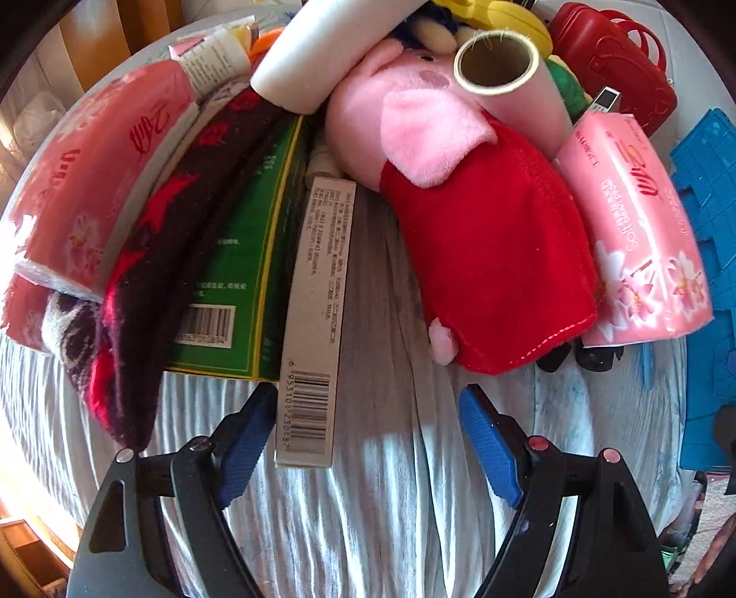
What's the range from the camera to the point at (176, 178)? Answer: 9.5 cm.
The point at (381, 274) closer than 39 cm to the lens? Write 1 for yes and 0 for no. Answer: 1
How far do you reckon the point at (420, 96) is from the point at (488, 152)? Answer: 3.5 cm.
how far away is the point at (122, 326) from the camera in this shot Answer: 7.2 cm.
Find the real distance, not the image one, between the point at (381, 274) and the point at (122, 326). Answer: 13.0 cm.
